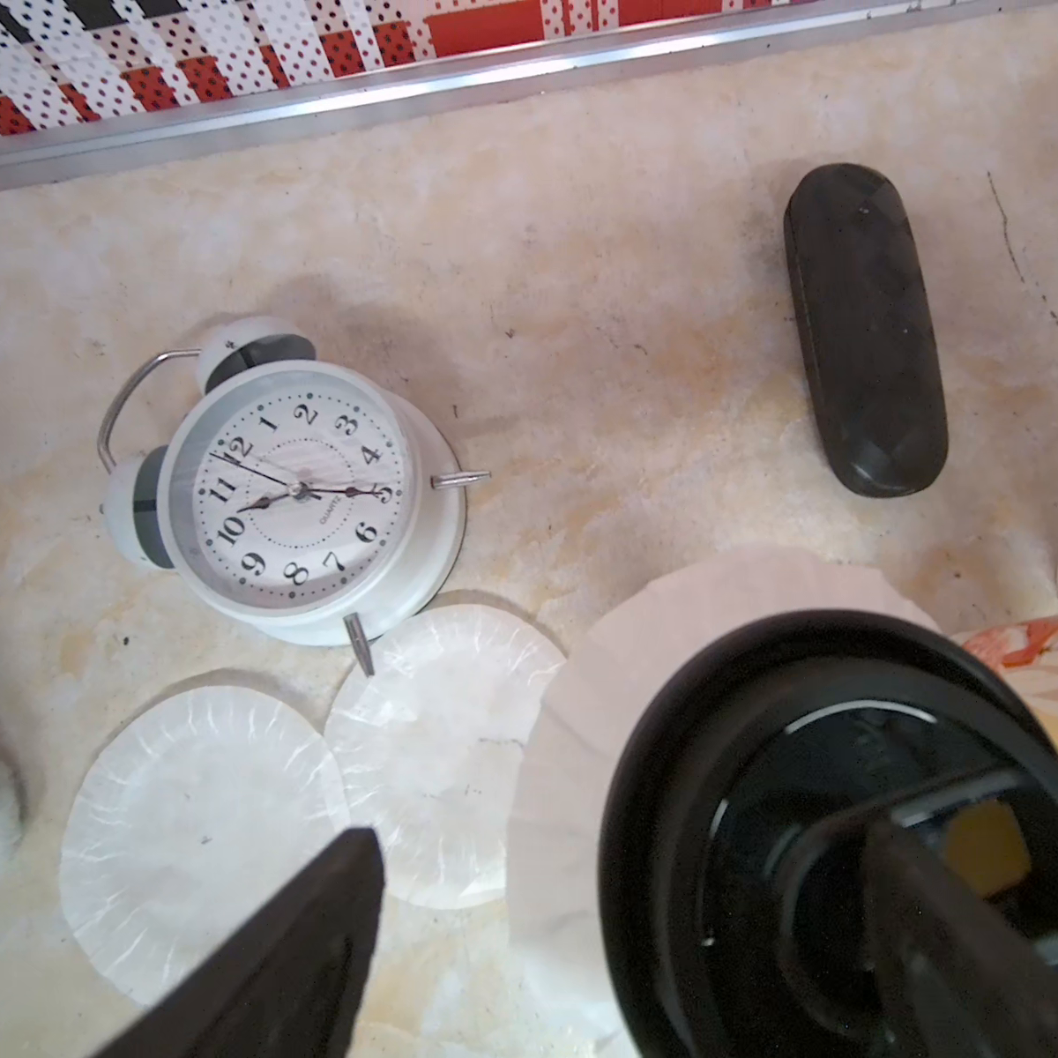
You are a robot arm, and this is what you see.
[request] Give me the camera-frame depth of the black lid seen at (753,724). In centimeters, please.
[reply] In this image, the depth of the black lid seen at (753,724) is roughly 10 cm.
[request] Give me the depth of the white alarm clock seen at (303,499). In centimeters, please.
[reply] In this image, the depth of the white alarm clock seen at (303,499) is roughly 25 cm.
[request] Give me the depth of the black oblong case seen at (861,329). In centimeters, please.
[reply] In this image, the depth of the black oblong case seen at (861,329) is roughly 28 cm.
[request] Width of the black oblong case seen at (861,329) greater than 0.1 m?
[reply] no
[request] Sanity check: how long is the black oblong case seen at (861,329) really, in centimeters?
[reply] The estimated length of the black oblong case seen at (861,329) is 16 cm.
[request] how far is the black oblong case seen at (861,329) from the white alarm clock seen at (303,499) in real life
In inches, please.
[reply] From the white alarm clock seen at (303,499) to the black oblong case seen at (861,329) it is 10 in.
